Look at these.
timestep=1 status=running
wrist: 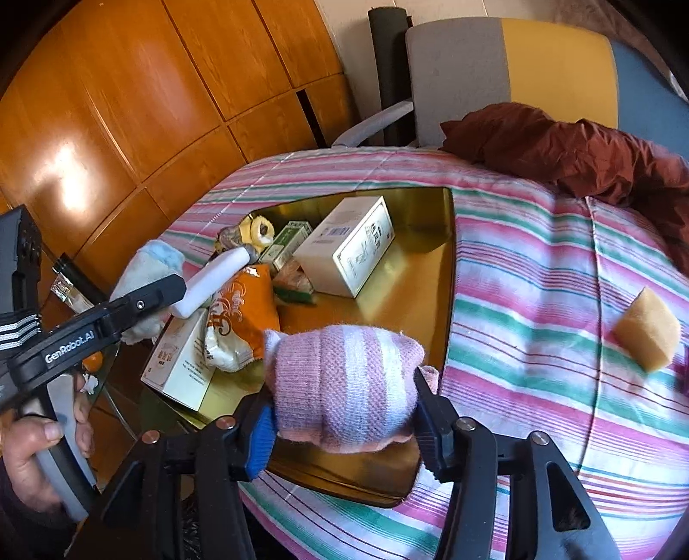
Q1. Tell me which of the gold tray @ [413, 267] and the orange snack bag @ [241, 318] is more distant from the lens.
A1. gold tray

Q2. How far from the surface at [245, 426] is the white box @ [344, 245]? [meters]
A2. 0.168

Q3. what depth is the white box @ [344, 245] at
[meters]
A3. 0.215

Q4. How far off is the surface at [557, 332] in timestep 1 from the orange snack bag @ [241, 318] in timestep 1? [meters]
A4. 0.260

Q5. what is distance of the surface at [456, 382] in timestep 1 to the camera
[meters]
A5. 0.170

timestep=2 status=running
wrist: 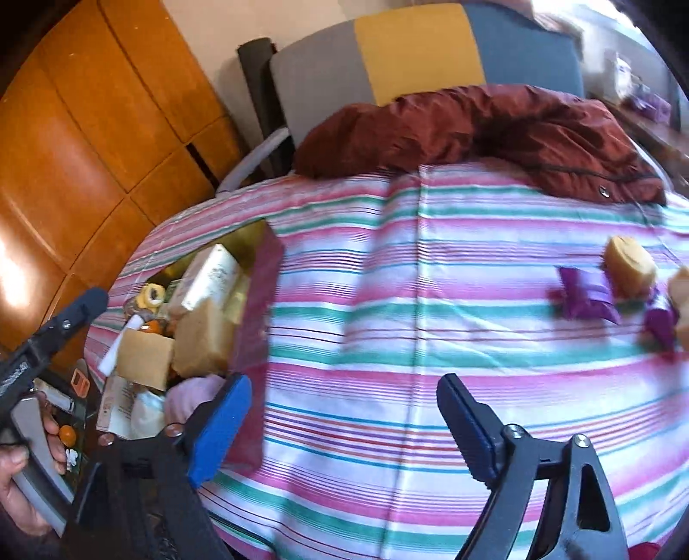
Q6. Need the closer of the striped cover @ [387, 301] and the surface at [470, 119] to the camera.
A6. striped cover @ [387, 301]

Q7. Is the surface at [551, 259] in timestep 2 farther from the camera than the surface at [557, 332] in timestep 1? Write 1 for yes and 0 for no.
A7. 1

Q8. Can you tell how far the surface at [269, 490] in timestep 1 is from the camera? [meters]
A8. 0.158

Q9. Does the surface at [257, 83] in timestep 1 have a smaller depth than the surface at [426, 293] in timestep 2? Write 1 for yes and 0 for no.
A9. 0

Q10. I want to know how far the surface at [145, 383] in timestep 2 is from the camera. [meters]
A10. 0.200

